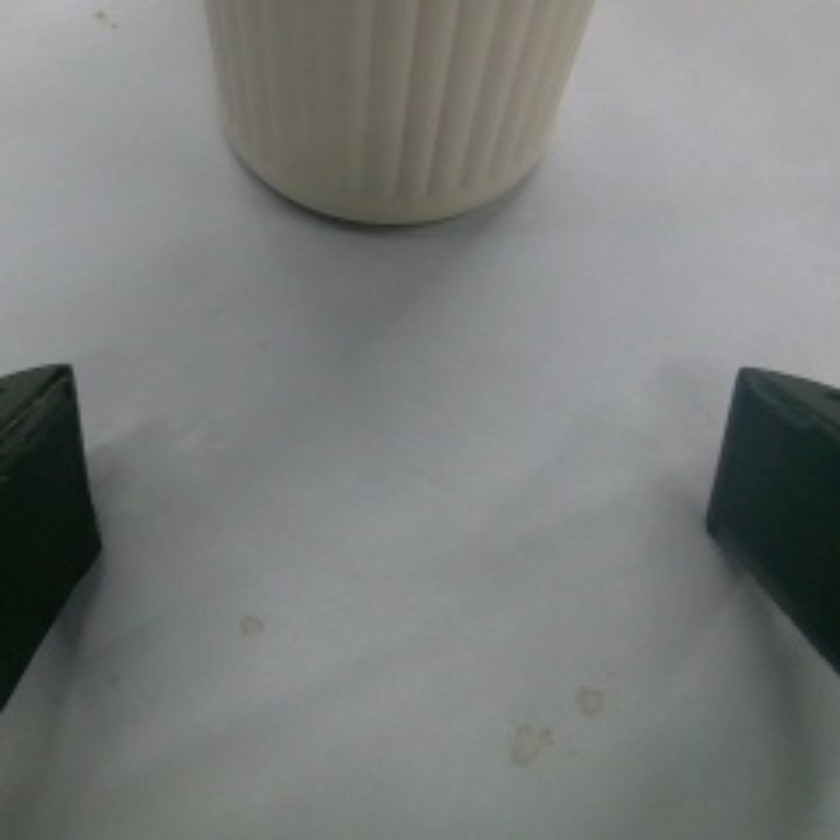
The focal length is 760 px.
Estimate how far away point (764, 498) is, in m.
0.084
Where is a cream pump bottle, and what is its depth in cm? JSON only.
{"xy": [400, 92], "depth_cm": 10.0}
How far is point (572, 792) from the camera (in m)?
0.090
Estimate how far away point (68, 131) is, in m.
0.129
